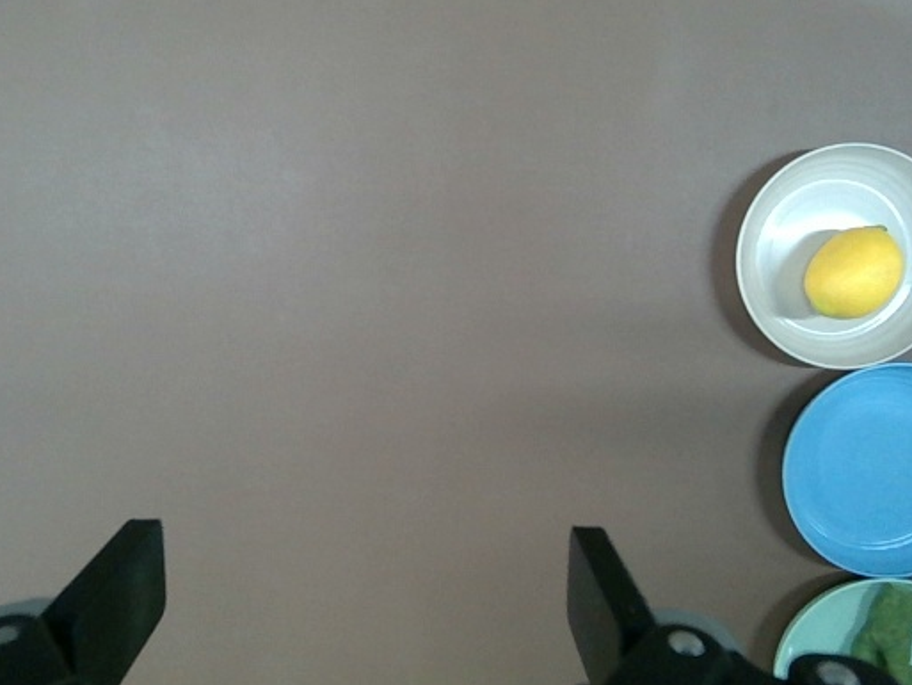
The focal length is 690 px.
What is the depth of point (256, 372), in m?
0.63
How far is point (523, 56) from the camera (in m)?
0.61
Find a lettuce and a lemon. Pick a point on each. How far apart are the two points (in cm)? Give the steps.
Lettuce: pixel (891, 632), depth ≈ 62.0 cm
Lemon: pixel (854, 273), depth ≈ 56.4 cm
Offset across the image ≈ 33.1 cm
Depth offset = 62.0 - 56.4 = 5.6 cm
Straight-line distance = √(offset across the image² + depth offset²) = √(33.1² + 5.6²) = 33.6 cm
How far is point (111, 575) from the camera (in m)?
0.12
